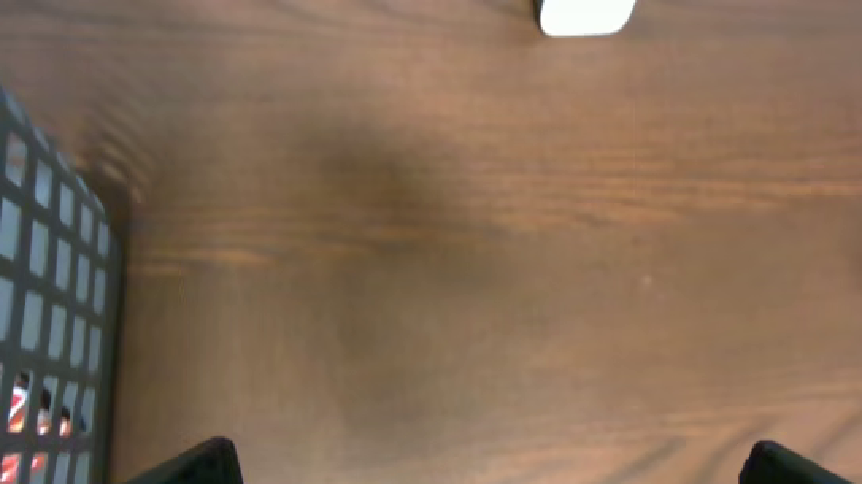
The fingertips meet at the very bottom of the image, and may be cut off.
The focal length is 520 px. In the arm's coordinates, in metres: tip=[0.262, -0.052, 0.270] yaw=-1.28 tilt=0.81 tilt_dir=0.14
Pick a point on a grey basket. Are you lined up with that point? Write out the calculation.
Grey basket: pixel (46, 253)
Going straight down, the gripper lands at: (417, 470)
Offset right in the image ≈ -0.193 m
Offset up in the image ≈ 0.098 m
Image right, in the arm's axes = (cos(yaw), sin(yaw)) = (cos(-1.28), sin(-1.28)) = (0.287, -0.958)
Image up, in the arm's axes = (-sin(yaw), cos(yaw)) = (0.958, 0.287)
Move = offset right × image right + offset up × image up = -0.193 × (0.287, -0.958) + 0.098 × (0.958, 0.287) = (0.038, 0.213) m
Target = tip + move = (0.262, -0.052) + (0.038, 0.213) = (0.300, 0.161) m
Distance to move = √(0.038² + 0.213²) = 0.216 m
Lined up (within 0.02 m)? 0.216 ≥ 0.02, so no
